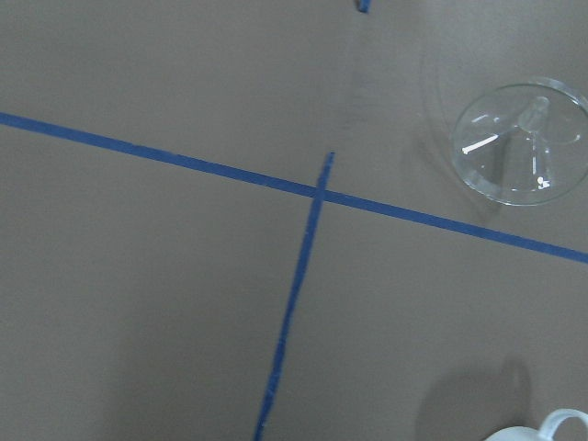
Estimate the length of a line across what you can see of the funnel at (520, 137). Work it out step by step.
Actual size ≈ 12.1 cm
Endpoints: (520, 83), (520, 205)
Size in pixels = 205 − 83 = 122 px
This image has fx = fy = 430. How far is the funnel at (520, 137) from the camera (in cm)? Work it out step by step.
Distance from the camera = focal length × actual size / size in pixels = 430 × 12.1 / 122 = 42.6 cm
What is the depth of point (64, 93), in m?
0.361
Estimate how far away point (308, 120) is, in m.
0.389
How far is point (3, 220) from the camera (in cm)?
35.2
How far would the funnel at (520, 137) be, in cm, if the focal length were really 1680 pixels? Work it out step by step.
Distance from the camera = focal length × actual size / size in pixels = 1680 × 12.1 / 122 = 166.6 cm
